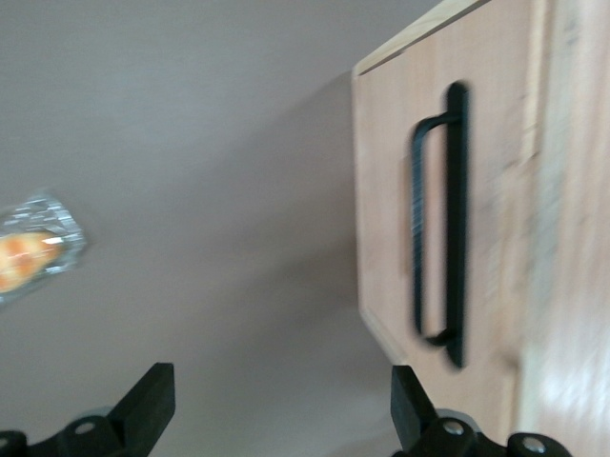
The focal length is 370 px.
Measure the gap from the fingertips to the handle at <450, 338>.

Looks like 5.6 inches.

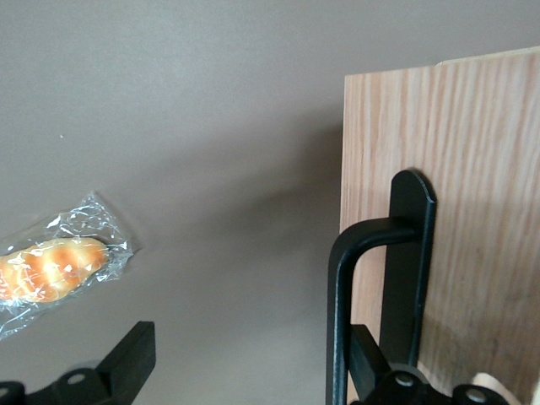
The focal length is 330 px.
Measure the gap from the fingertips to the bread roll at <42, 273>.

Looks like 10.8 inches.

